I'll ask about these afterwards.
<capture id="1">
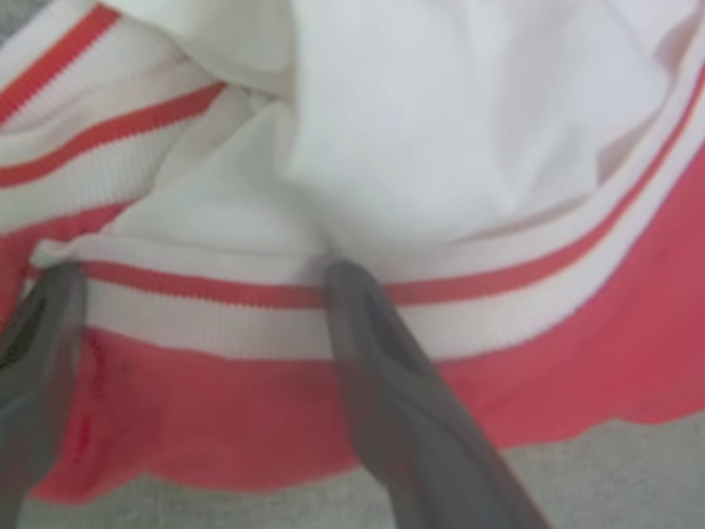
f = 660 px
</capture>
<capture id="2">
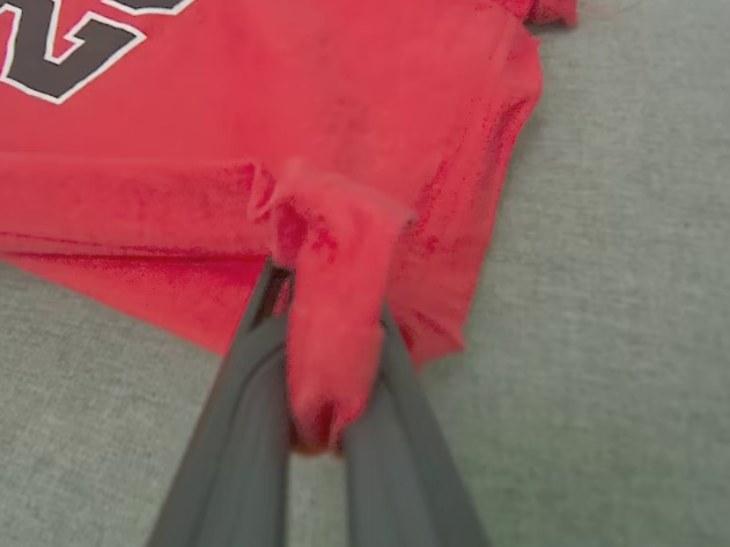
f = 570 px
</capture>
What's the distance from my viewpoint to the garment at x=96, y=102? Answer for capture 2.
Around 170 mm.
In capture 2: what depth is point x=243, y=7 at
Around 180 mm.
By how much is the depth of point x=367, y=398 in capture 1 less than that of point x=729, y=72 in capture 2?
96 mm.
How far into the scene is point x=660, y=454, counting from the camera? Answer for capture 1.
Around 198 mm.
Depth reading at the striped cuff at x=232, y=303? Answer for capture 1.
Around 103 mm.
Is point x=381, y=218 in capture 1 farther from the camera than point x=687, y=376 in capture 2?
No.
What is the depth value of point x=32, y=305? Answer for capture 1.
Around 83 mm.
